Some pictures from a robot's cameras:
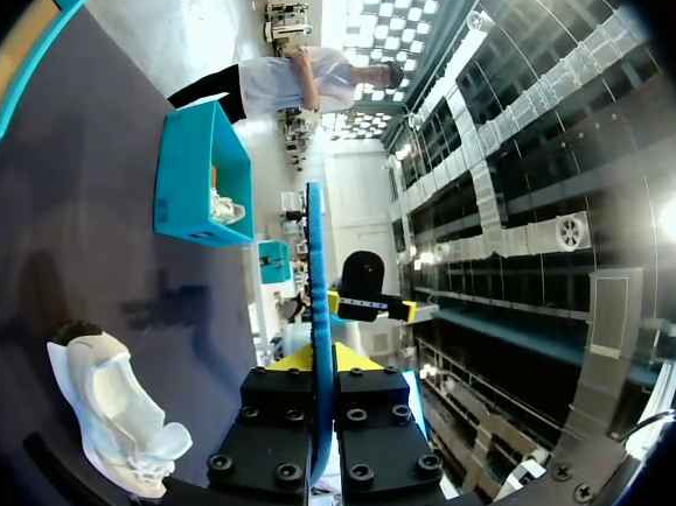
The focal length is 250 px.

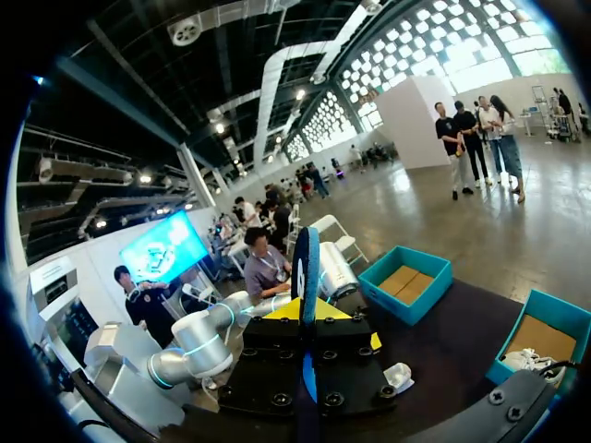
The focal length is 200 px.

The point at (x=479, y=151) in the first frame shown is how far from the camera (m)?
3.62 m
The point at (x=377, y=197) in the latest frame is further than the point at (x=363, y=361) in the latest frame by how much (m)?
4.75 m
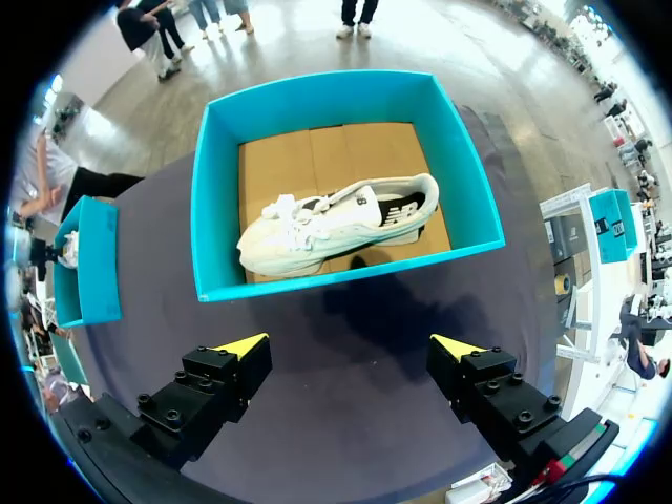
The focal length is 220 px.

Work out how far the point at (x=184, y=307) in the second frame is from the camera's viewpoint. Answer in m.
2.82 m
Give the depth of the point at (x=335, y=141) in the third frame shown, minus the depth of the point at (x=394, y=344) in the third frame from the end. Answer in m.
-6.71 m
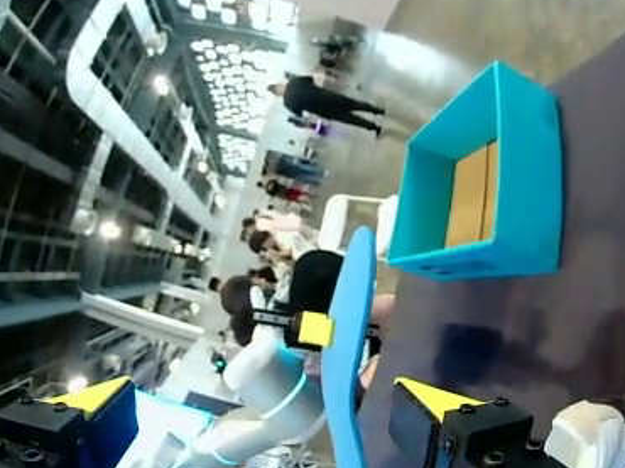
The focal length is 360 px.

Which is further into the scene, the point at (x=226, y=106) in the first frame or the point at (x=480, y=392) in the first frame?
the point at (x=480, y=392) in the first frame
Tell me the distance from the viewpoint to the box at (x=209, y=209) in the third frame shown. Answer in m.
0.25 m
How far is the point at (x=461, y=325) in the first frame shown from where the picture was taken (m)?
4.79 m
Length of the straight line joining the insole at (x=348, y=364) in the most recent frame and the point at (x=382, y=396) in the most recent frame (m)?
0.72 m
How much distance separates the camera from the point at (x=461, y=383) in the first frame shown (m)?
4.73 m
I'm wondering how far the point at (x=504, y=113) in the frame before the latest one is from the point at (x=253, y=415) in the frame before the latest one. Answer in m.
2.56 m
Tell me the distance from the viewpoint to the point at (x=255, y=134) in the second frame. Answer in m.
7.15 m
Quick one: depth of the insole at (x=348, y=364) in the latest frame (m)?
0.23 m
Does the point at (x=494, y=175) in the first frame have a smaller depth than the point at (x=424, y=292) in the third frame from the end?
no
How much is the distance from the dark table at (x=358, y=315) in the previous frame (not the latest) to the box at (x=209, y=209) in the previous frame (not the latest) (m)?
0.27 m
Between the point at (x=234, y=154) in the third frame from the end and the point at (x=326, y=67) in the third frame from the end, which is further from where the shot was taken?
the point at (x=234, y=154) in the third frame from the end
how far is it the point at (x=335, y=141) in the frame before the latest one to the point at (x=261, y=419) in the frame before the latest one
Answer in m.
0.55 m
